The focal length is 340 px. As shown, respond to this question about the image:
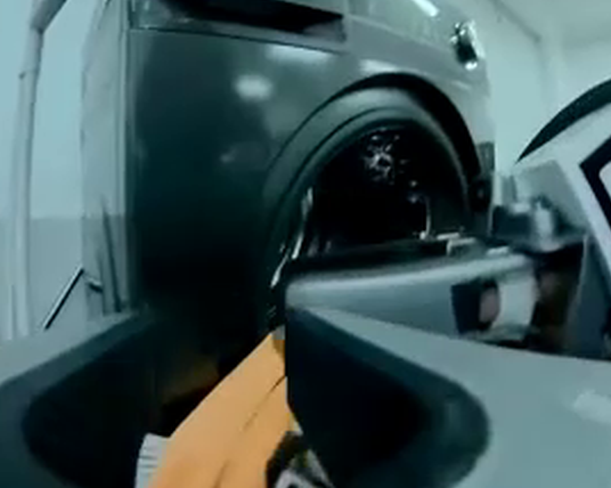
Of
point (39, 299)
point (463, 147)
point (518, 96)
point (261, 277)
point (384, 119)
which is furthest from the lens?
point (518, 96)

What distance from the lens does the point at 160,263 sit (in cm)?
22.7

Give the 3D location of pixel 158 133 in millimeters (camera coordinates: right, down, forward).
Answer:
(-96, -71, 204)

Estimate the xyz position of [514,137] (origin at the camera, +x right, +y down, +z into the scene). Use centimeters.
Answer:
(218.3, -95.5, 332.9)

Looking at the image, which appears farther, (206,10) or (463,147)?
(463,147)

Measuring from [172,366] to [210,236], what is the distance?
105mm

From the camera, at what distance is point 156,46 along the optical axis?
188 mm

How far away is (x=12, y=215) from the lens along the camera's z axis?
0.326 m

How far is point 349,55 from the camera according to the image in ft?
0.952

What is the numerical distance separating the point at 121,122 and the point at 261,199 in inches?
4.73

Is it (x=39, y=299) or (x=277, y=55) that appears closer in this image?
(x=277, y=55)

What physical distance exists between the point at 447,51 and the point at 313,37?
0.816 ft

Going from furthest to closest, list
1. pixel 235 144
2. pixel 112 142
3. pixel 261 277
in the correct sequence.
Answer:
pixel 261 277 > pixel 235 144 > pixel 112 142

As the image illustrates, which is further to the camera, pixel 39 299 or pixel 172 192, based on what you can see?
pixel 39 299

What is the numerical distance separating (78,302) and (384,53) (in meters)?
0.726

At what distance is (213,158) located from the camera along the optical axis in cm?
23.2

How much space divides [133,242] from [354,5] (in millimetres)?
295

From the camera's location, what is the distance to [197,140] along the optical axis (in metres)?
0.221

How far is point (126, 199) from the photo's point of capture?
20.6 cm

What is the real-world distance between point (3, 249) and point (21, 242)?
43.6 cm

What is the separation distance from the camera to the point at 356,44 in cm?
29.4

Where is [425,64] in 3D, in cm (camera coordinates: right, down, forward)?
(15.0, -19.9, 37.0)

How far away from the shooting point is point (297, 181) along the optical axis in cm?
29.4
